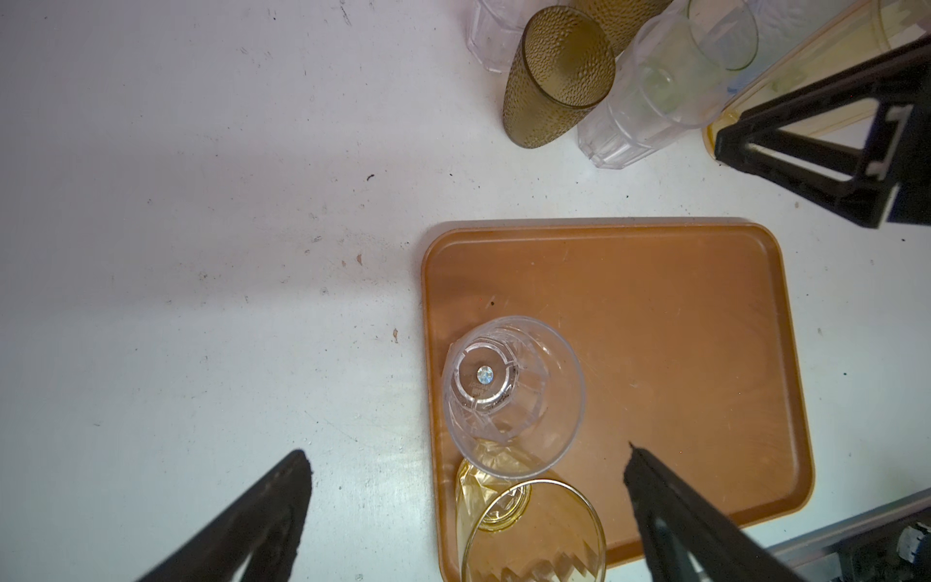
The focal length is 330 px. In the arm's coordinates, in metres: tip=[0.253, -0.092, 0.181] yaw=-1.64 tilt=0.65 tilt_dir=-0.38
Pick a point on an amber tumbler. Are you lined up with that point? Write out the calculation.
Amber tumbler: at (560, 77)
Where the gripper would land if lowered straight down: (415, 387)
Gap right in the image ≈ 0.092 m
Gap up in the image ≈ 0.206 m
Image right, in the arm's axes = (cos(yaw), sin(yaw)) = (cos(-1.64), sin(-1.64)) = (-0.069, -0.998)
Image up, in the arm's axes = (-sin(yaw), cos(yaw)) = (0.998, -0.069)
Move = gap right * image right + gap up * image up = 0.092 * (-0.069, -0.998) + 0.206 * (0.998, -0.069) = (0.199, -0.106) m
Target = tip + move = (0.253, -0.092) + (0.199, -0.106) = (0.452, -0.198) m
Length of the move = sqrt(0.199^2 + (-0.106)^2) = 0.225 m
Lined up (within 0.02 m)? 0.225 >= 0.02, so no
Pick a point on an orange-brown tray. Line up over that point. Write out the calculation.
Orange-brown tray: at (664, 301)
Where the gripper would land if lowered straight down: (415, 387)
Gap right in the image ≈ 0.238 m
Gap up in the image ≈ 0.067 m
Image right, in the arm's axes = (cos(yaw), sin(yaw)) = (cos(-1.64), sin(-1.64)) = (-0.069, -0.998)
Image up, in the arm's axes = (-sin(yaw), cos(yaw)) = (0.998, -0.069)
Move = gap right * image right + gap up * image up = 0.238 * (-0.069, -0.998) + 0.067 * (0.998, -0.069) = (0.050, -0.242) m
Target = tip + move = (0.253, -0.092) + (0.050, -0.242) = (0.303, -0.334) m
Length of the move = sqrt(0.050^2 + (-0.242)^2) = 0.247 m
Lined up to begin with (within 0.02 m)? 0.247 >= 0.02, so no
